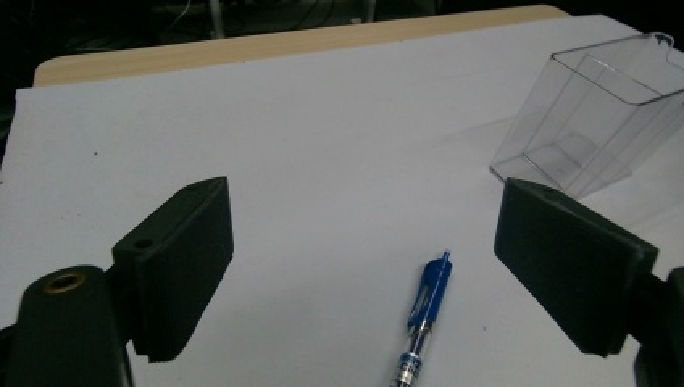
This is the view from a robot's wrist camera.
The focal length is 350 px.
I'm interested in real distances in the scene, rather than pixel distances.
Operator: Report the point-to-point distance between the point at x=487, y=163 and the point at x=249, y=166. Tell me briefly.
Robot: Just about 20.2cm.
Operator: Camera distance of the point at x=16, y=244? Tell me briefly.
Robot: 21.5cm, roughly.
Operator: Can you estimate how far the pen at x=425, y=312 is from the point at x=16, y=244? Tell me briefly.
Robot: Roughly 25.2cm in a straight line.
